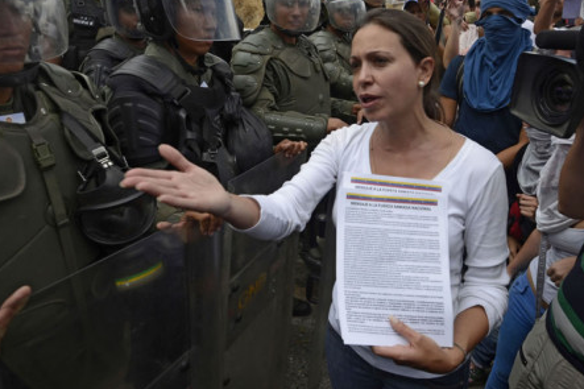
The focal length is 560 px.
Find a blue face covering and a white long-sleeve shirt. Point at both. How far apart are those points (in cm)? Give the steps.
Blue face covering: at (497, 48), depth: about 213.1 cm
White long-sleeve shirt: at (463, 220), depth: about 108.1 cm
Offset in the image plane: about 72.9 cm
Depth offset = 213.1 - 108.1 = 105.0 cm
Straight-line distance = sqrt(offset in the image plane^2 + depth offset^2) = sqrt(72.9^2 + 105.0^2) = 127.8 cm
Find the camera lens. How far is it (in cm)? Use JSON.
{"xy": [555, 98], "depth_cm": 98.4}
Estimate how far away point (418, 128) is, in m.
1.155
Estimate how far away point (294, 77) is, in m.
2.381
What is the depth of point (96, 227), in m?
1.188
